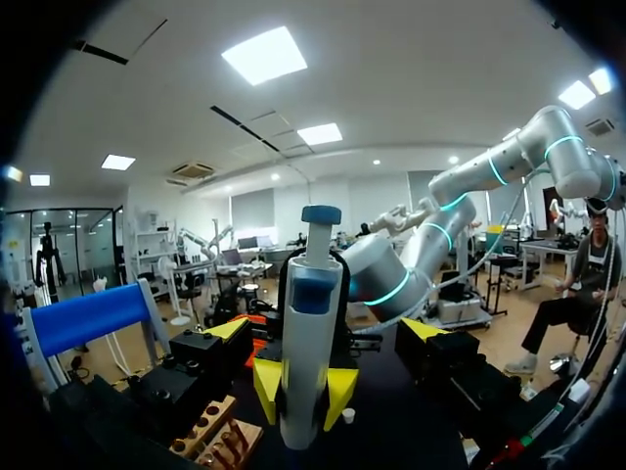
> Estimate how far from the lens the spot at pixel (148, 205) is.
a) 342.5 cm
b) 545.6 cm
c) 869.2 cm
a
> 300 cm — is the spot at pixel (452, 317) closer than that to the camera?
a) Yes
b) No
a
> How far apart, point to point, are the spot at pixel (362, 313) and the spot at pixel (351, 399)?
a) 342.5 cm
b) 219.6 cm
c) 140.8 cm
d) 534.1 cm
b
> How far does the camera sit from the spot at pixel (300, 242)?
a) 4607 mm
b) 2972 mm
a
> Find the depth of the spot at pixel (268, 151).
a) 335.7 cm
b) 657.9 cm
a
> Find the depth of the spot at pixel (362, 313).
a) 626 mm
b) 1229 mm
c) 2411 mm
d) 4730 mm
c
